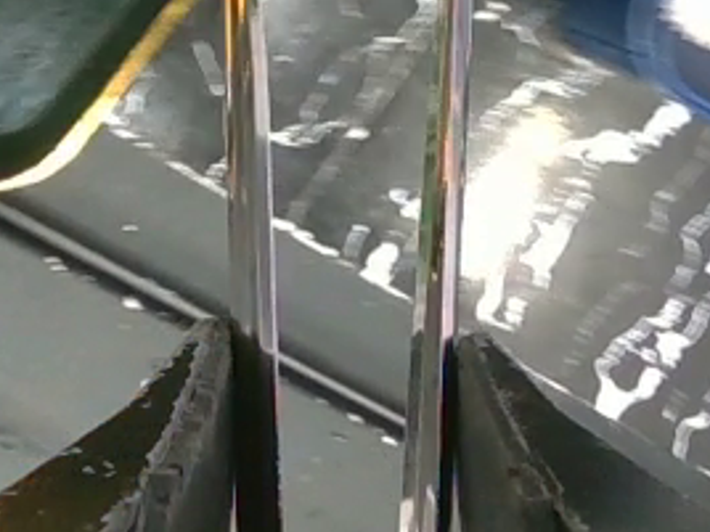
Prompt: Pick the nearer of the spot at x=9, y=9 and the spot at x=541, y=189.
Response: The spot at x=9, y=9

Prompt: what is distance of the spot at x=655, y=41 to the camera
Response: 265 millimeters

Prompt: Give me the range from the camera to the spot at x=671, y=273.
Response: 361 millimeters

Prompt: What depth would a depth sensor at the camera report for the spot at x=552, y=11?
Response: 316 millimeters

